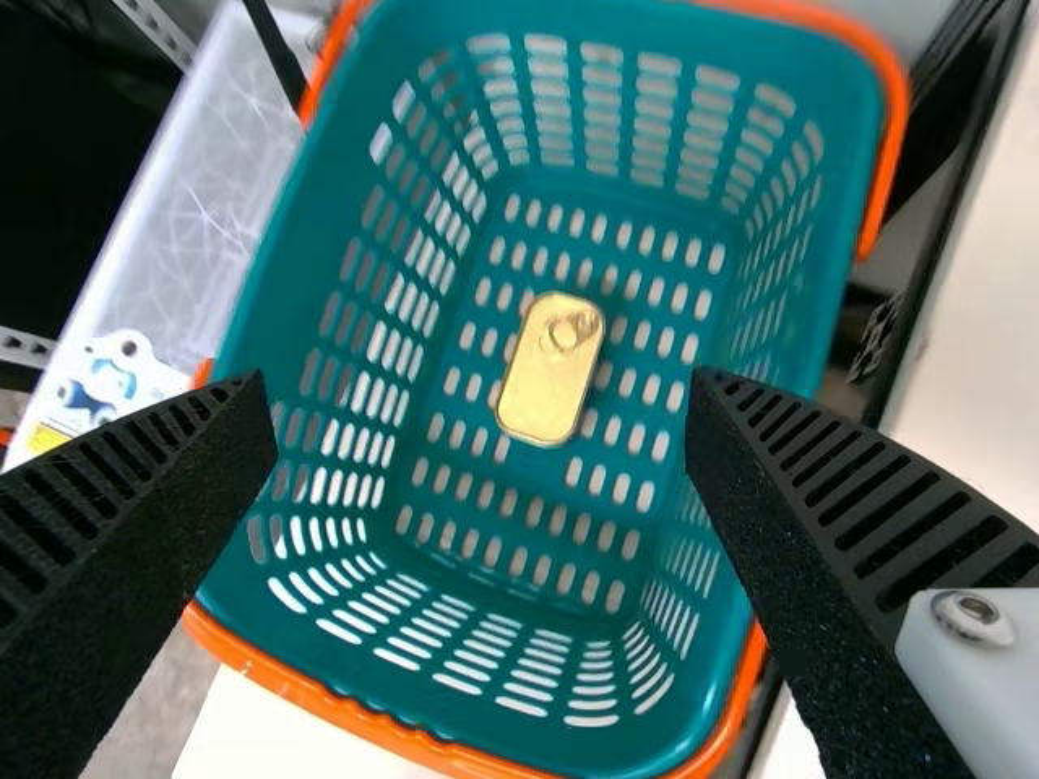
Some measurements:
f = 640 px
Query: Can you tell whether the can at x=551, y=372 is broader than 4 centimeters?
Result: yes
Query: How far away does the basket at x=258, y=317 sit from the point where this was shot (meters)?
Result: 0.305
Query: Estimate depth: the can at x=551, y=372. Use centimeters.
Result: 43.1
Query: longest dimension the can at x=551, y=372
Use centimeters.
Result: 10.5
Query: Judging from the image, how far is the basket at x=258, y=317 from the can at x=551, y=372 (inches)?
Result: 7.7
